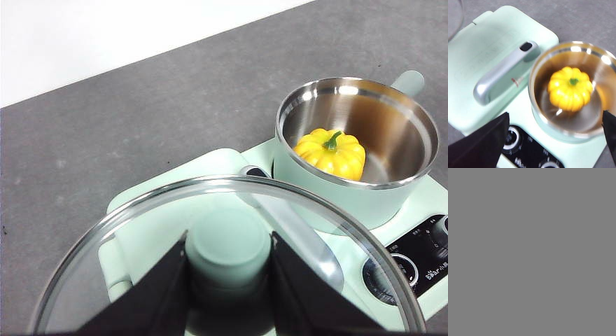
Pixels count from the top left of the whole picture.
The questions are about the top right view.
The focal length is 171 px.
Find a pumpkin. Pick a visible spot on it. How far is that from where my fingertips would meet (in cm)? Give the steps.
Where the fingertips would meet: pixel (556, 117), depth ≈ 12.3 cm
Pumpkin: pixel (570, 88), depth ≈ 29.2 cm
Ahead = object depth − fingertip depth = 29.2 − 12.3 = 16.9 cm
Right of the fingertips ≈ 2.5 cm
Down from the fingertips ≈ -0.9 cm
Total distance = √(ahead² + right² + down²) = √(16.9² + 2.5² + (-0.9)²) = 17.1 cm
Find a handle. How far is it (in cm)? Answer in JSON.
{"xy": [503, 74], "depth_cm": 27.5}
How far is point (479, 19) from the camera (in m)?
0.383
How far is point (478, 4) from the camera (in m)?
0.515
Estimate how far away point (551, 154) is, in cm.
28.6
